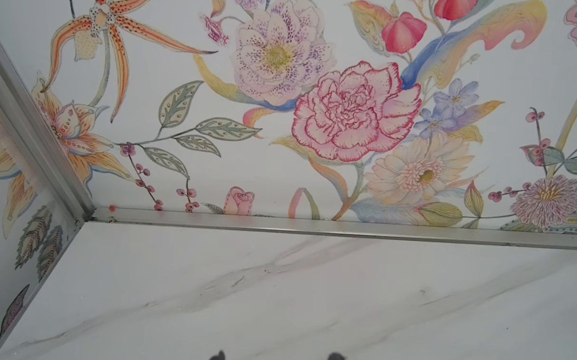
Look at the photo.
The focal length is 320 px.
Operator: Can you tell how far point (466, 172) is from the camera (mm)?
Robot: 460 millimetres.
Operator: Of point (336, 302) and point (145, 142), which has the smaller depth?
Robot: Point (336, 302).
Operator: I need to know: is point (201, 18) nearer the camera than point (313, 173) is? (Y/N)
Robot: Y.
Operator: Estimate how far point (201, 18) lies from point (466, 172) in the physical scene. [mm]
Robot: 392 millimetres.
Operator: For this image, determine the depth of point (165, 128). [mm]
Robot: 449 millimetres.
